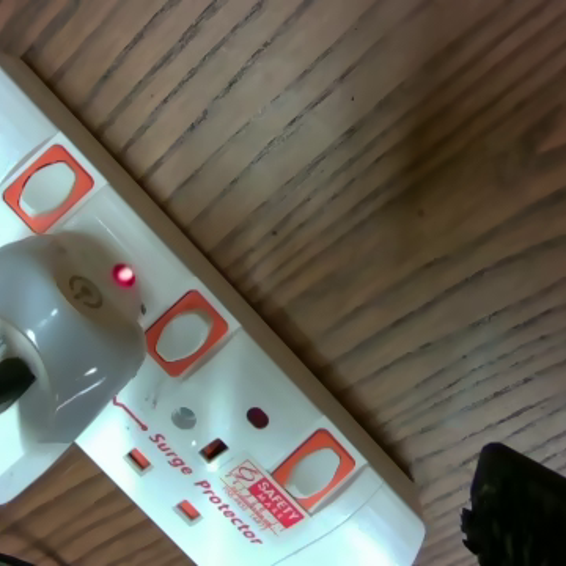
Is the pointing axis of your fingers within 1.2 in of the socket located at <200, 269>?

yes

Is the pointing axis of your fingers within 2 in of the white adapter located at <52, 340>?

yes

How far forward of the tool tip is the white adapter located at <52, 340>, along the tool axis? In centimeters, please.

about 2.4 cm

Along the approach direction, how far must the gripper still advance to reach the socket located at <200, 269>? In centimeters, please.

about 6.4 cm

